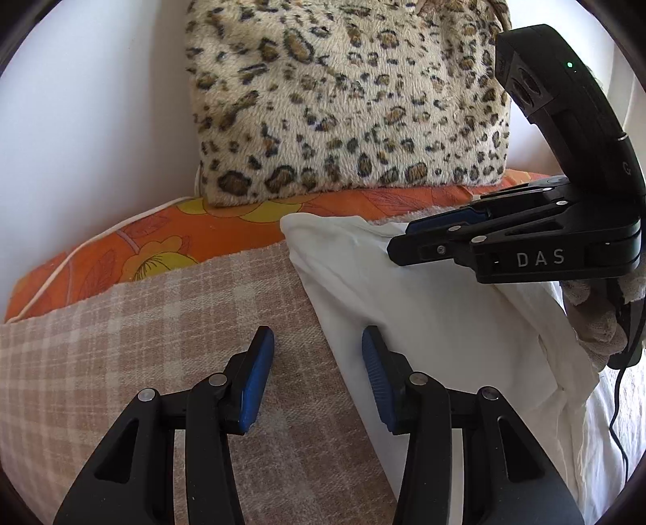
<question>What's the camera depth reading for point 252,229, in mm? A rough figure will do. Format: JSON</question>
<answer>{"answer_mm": 181}</answer>
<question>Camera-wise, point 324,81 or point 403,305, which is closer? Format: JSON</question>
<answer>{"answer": "point 403,305"}</answer>
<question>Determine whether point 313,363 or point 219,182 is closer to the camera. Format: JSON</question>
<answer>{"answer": "point 313,363"}</answer>
